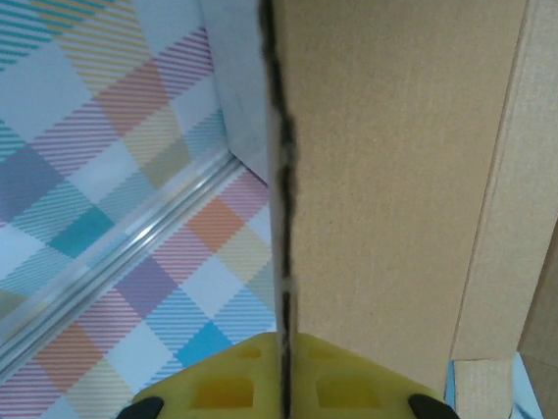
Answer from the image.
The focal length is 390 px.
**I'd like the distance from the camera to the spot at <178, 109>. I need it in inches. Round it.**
About 23 inches.

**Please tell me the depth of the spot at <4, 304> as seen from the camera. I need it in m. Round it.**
About 0.59 metres.

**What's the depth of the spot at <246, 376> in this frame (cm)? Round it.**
About 7 centimetres.

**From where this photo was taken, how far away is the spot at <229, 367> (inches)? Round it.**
About 3 inches.

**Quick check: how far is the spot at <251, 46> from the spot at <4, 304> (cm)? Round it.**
About 53 centimetres.

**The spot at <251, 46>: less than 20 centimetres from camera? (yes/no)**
No.

